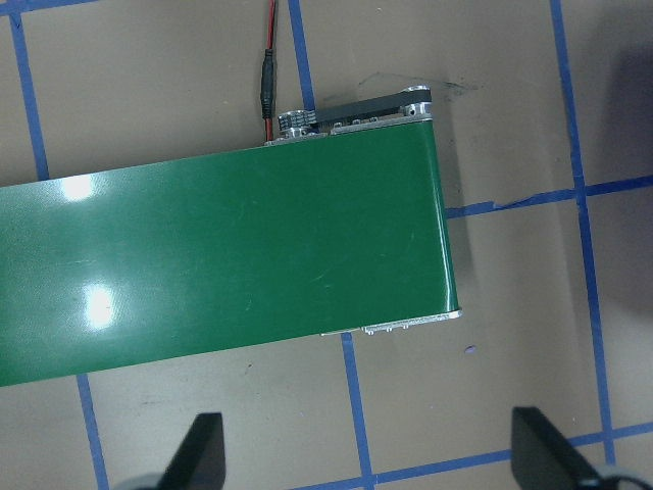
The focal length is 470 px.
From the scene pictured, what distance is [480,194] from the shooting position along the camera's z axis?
1.437 ft

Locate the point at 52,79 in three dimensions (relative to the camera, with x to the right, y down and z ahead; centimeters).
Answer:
(-24.6, -14.3, 41.2)

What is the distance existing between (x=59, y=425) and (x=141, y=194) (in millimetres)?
242

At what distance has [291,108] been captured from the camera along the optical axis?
424 millimetres

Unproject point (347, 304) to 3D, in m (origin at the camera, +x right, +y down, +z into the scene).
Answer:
(0.012, 0.049, 0.371)

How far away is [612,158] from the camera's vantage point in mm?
442

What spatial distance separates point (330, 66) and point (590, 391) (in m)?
0.395

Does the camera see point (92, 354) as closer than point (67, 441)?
Yes

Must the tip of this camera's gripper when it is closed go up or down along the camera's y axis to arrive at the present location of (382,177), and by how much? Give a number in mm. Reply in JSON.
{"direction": "up", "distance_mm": 110}

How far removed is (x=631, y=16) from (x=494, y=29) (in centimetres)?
13.1

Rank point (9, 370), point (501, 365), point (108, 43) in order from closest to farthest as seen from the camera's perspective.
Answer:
point (9, 370) < point (108, 43) < point (501, 365)

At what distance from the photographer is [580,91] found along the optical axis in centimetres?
43.6

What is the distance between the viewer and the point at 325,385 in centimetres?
44.2

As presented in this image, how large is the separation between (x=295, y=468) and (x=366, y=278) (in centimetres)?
21.0

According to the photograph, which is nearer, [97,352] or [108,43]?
[97,352]

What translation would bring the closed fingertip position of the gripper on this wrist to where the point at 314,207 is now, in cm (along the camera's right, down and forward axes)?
(-2.5, -8.7, 20.6)

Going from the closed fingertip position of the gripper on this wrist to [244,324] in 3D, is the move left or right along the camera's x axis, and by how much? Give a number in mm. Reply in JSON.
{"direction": "left", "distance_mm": 80}

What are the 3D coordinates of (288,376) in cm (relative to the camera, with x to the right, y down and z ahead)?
(-4.1, 12.5, 44.0)

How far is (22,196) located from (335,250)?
0.240 m

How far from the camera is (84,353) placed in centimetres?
36.2

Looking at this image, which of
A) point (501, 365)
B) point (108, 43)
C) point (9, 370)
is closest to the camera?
point (9, 370)

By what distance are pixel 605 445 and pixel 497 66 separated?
0.380 m

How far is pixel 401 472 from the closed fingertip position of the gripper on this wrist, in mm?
337

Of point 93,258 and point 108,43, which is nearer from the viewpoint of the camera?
point 93,258

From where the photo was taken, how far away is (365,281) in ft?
1.216

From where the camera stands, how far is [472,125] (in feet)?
1.422

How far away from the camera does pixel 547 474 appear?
4.77 inches
